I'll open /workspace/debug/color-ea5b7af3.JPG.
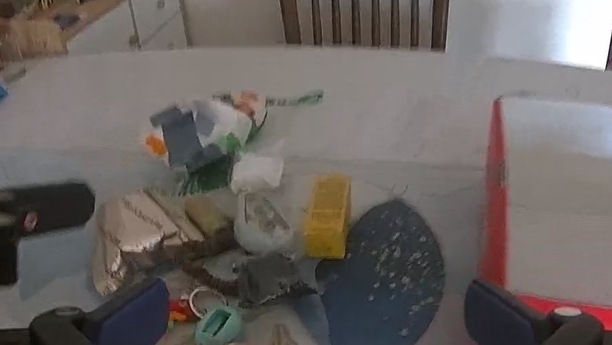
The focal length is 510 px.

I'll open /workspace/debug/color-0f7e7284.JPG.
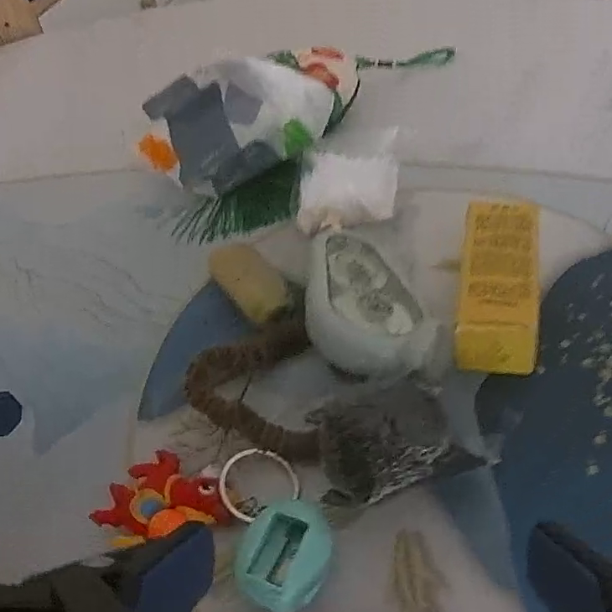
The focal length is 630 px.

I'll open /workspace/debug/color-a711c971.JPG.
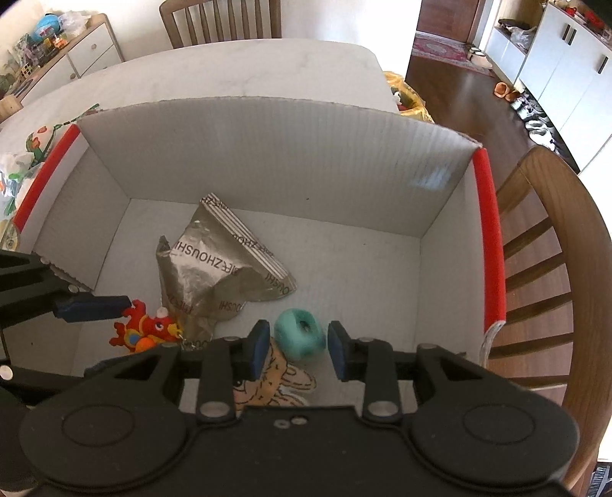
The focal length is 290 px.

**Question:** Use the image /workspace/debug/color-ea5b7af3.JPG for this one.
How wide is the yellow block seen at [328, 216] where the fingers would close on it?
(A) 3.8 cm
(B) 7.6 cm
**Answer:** A

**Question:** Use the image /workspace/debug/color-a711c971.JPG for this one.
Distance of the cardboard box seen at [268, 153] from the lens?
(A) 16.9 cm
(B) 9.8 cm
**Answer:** A

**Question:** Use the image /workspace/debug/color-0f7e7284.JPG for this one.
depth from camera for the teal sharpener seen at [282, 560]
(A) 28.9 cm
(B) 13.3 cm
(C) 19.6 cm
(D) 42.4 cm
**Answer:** C

